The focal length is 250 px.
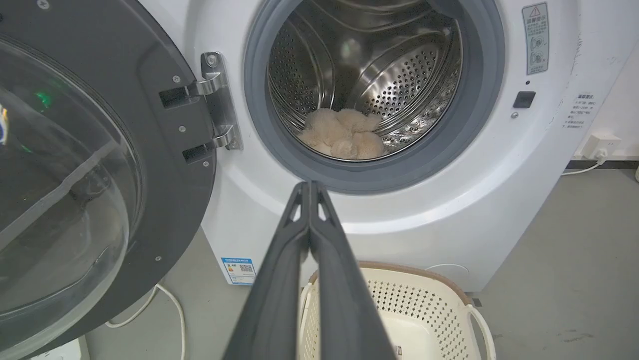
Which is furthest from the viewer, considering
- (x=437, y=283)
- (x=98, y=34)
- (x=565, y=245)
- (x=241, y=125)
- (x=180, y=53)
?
(x=565, y=245)

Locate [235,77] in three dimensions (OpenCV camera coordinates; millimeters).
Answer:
(-107, -130, 329)

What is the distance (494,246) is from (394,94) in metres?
0.456

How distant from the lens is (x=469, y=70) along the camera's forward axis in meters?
0.327

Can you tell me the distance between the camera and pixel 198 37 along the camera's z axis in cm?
29.8

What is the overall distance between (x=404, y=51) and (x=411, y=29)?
53 millimetres

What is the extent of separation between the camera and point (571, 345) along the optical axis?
477 millimetres

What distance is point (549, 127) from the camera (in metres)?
0.313

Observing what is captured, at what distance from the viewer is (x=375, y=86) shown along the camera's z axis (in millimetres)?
697

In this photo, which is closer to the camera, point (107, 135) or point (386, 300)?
point (107, 135)

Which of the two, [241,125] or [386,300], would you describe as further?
[386,300]

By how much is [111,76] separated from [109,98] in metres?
0.021

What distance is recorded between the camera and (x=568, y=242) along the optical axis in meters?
0.681

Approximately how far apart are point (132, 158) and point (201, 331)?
47.1cm

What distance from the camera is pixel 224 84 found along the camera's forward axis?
32.8 centimetres

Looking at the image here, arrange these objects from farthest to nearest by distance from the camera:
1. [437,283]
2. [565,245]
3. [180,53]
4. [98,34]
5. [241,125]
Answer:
[565,245], [437,283], [241,125], [180,53], [98,34]

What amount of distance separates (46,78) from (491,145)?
52.4 cm

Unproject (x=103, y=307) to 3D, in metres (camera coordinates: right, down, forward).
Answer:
(-0.285, 0.180, 0.317)

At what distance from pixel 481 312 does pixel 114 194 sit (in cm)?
72.8

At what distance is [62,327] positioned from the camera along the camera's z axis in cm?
22.6

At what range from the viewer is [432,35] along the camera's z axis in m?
0.615

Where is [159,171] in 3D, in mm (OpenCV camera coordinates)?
(-189, -3, 296)

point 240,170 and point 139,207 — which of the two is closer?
point 139,207
